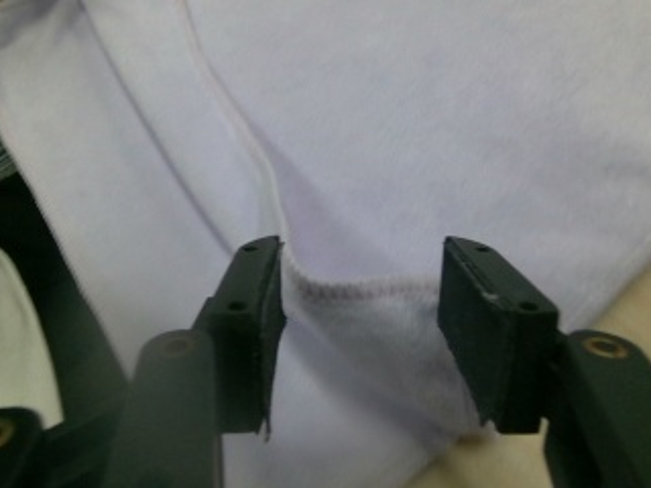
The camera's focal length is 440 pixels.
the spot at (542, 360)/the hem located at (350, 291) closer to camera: The spot at (542, 360).
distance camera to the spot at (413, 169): 17.8 centimetres.
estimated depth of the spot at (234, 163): 19.4 centimetres.
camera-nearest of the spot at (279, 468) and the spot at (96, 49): The spot at (279, 468).
